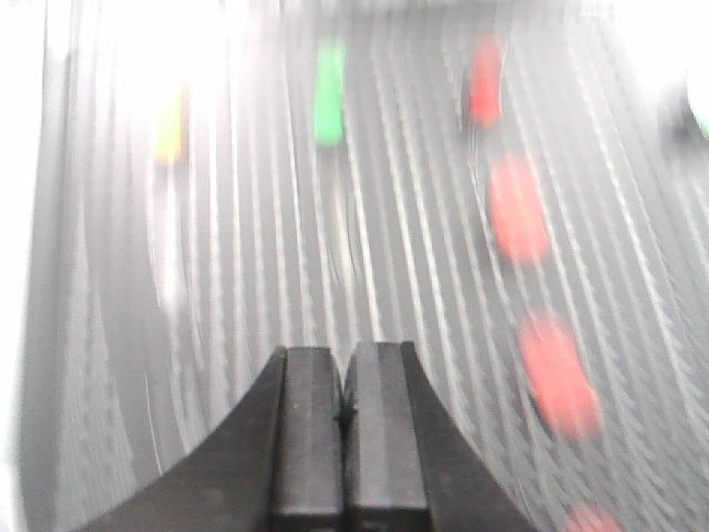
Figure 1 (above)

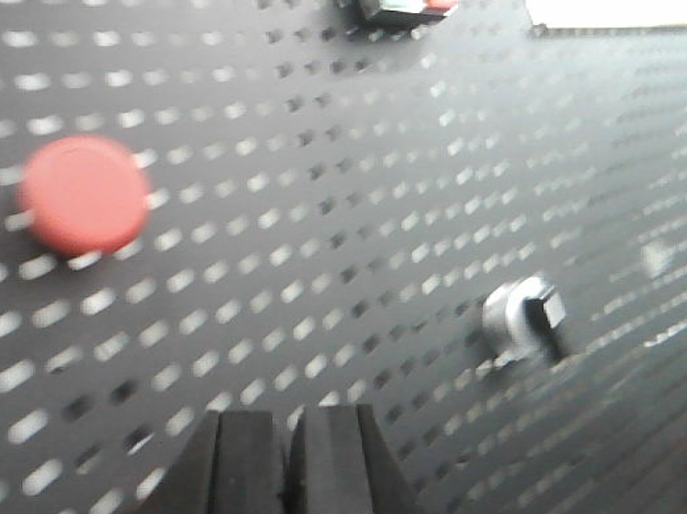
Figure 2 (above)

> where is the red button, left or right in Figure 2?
left
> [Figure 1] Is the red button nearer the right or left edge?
right
